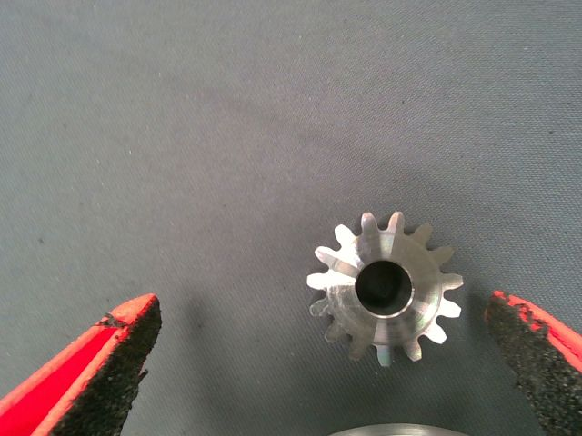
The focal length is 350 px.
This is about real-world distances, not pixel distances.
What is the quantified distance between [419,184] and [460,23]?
0.059 meters

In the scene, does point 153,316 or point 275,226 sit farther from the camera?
point 275,226

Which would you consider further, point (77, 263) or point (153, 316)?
point (77, 263)

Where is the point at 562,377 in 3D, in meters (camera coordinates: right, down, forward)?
(0.053, 0.033, 0.069)

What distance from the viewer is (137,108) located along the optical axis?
0.127m

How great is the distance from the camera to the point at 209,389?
116 millimetres

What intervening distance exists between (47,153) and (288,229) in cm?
9.4

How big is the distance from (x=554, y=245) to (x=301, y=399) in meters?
0.096

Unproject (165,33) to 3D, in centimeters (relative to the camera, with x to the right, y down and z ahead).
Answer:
(-4.9, -6.7, 12.8)

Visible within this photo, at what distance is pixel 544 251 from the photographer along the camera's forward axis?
112 mm

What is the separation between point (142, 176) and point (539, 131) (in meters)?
0.138

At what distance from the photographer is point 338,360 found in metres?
0.113

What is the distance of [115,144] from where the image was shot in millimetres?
126

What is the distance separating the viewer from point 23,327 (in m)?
0.122

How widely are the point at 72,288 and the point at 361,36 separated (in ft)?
0.446

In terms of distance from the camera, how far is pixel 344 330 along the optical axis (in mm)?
101

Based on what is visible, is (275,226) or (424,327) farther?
(275,226)

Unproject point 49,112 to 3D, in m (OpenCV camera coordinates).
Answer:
(-0.092, -0.038, 0.129)

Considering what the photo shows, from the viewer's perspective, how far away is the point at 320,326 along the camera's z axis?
0.114 metres

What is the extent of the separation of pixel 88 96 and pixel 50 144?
0.075ft

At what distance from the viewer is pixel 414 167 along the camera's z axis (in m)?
0.118
